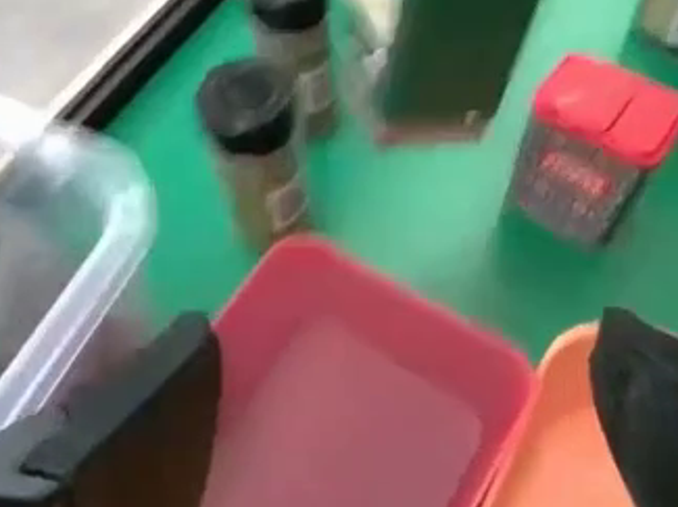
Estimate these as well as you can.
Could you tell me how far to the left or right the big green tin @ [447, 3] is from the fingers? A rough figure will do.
Right by 2 cm

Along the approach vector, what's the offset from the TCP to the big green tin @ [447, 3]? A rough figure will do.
10 cm

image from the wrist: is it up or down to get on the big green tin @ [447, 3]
Up

